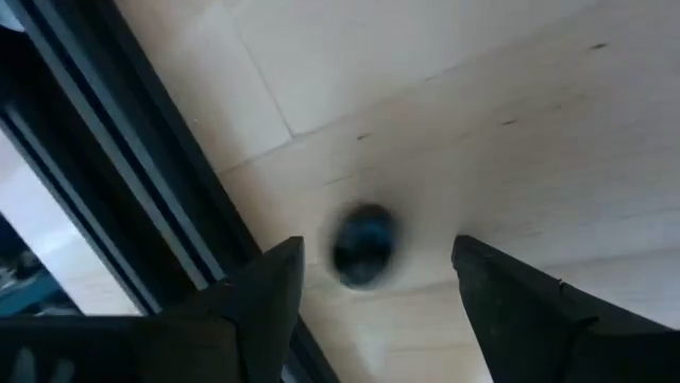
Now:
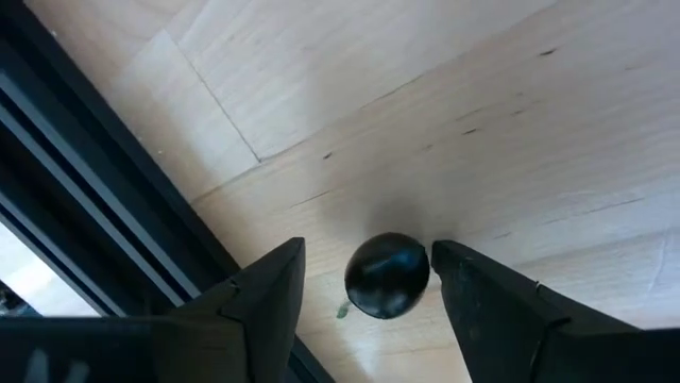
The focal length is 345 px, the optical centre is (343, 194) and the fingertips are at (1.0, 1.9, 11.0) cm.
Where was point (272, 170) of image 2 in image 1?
[304, 147]
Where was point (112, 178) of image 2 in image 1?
[149, 140]
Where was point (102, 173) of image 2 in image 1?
[141, 135]
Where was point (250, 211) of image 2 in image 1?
[276, 187]
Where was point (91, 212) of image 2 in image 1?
[126, 176]
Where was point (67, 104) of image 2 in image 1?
[117, 65]
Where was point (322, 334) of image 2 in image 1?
[328, 324]
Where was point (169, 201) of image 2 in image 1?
[198, 170]
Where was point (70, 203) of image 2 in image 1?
[104, 165]
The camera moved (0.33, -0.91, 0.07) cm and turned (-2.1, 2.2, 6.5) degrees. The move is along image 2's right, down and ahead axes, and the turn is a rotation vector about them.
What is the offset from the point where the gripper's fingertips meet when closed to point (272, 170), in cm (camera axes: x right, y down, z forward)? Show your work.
Match in image 1: (304, 147)
Lens distortion: small
Without the rotation = (304, 147) rotated by (2.1, -2.2, -6.5) degrees = (284, 139)
Parallax in y = 139 − 170 = -31 px
Pixels from centre = 139 − 194 = -55 px
Depth = (focal length × move down − pixels from centre × move ahead) ÷ parallax = (345 × (-0.91) − (-55) × 0.07) ÷ (-31) = (-313.95 − (-3.85)) ÷ (-31) = -310.1 ÷ (-31) = 10.0 cm
Right of the camera = (x − centre x) × depth ÷ focal length = (272 − 343) × 10.0 ÷ 345 = -2.1 cm
Down from the camera = (y − centre y) × depth ÷ focal length = (170 − 194) × 10.0 ÷ 345 = -0.7 cm
From the fingertips = (right, down, depth) − fingertips = (-2.1, -0.7, 10.0) − (1.0, 1.9, 11.0) = (-3.1, -2.6, -1.0) cm
Between the fingers? no
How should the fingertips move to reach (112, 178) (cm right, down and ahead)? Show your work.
Match in image 1: (149, 140)
Lens distortion: small
Without the rotation = (149, 140) rotated by (2.1, -2.2, -6.5) degrees = (124, 149)
Parallax in y = 149 − 178 = -29 px
Pixels from centre = 149 − 194 = -45 px
Depth = (focal length × move down − pixels from centre × move ahead) ÷ parallax = (345 × (-0.91) − (-45) × 0.07) ÷ (-29) = (-313.95 − (-3.15)) ÷ (-29) = -310.8 ÷ (-29) = 10.7 cm
Right of the camera = (x − centre x) × depth ÷ focal length = (112 − 343) × 10.7 ÷ 345 = -7.2 cm
Down from the camera = (y − centre y) × depth ÷ focal length = (178 − 194) × 10.7 ÷ 345 = -0.5 cm
From the fingertips = (right, down, depth) − fingertips = (-7.2, -0.5, 10.7) − (1.0, 1.9, 11.0) = (-8.2, -2.4, -0.3) cm
Between the fingers? no
